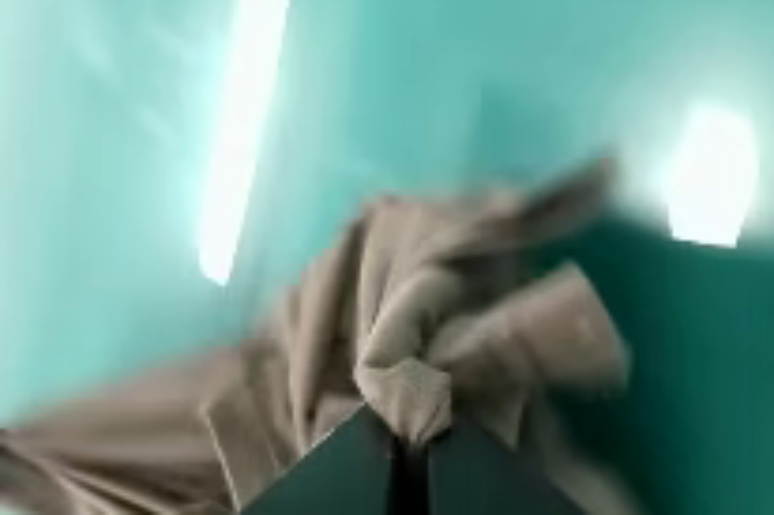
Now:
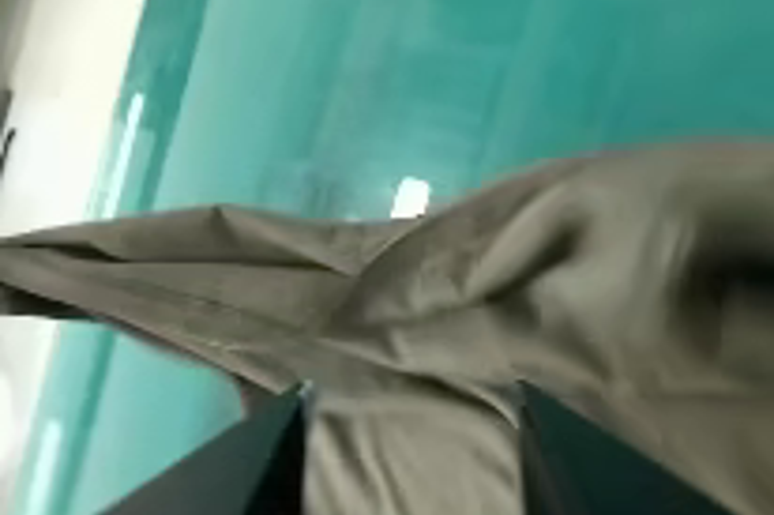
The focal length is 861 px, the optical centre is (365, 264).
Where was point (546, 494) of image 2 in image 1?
on the gripper
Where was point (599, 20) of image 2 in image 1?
out of view
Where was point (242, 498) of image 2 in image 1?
on the gripper
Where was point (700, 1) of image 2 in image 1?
out of view
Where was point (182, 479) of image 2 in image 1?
on the gripper
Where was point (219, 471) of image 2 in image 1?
on the gripper
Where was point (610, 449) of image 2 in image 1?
on the gripper
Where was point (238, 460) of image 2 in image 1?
on the gripper
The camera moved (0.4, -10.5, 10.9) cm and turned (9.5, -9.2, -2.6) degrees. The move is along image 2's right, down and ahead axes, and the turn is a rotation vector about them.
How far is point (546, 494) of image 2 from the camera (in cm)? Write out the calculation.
In image 1: it moves with the camera, so can't triangulate
Depth ≈ 16.1 cm
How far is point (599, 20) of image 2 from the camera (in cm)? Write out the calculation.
In image 1: out of view, so can't triangulate
Depth ≈ 40.0 cm
